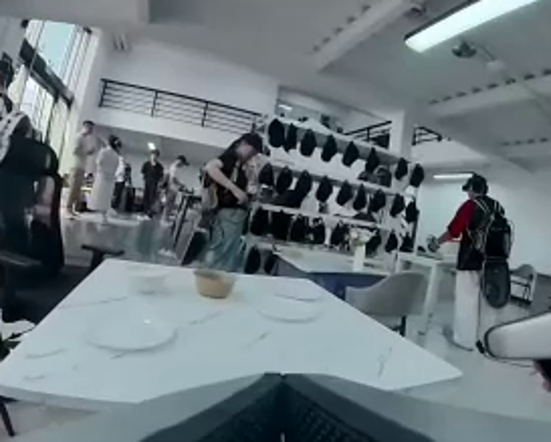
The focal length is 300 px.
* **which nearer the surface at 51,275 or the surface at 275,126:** surface at 51,275
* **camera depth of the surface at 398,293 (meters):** 1.55
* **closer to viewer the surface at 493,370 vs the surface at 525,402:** surface at 525,402
